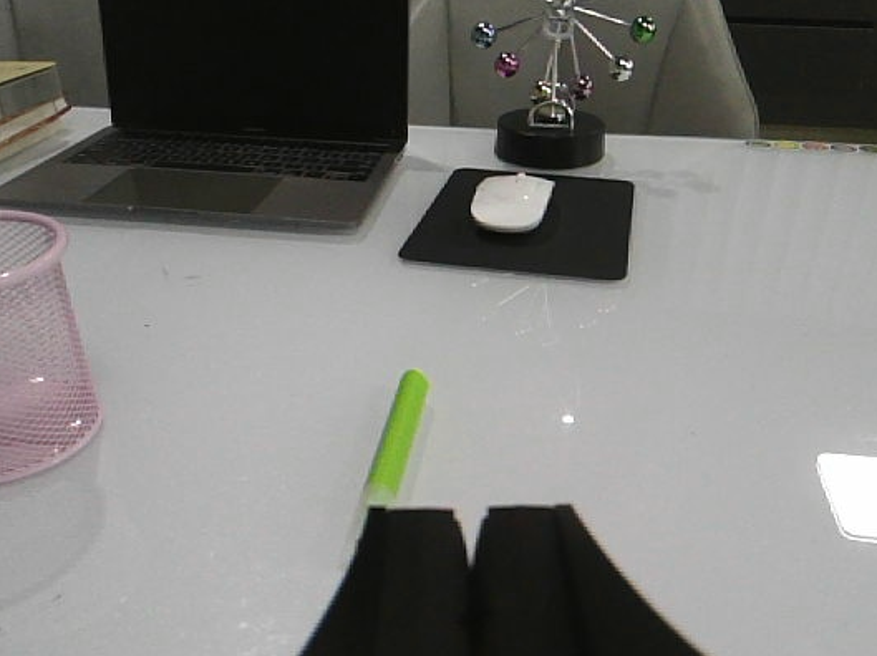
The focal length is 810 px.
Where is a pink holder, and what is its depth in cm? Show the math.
Pixel: (2, 348)
Edge pixels: (16, 212), (16, 479)
Apparent size = 479 - 212 = 267 px
Physical size ≈ 12.5 cm
Distance = focal length · physical size / apparent size = 810 · 12.5 / 267 = 37.9 cm
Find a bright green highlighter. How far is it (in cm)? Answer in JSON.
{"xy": [397, 431], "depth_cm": 38.6}
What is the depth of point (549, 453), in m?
0.40
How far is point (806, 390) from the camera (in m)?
0.45
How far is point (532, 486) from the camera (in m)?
0.38
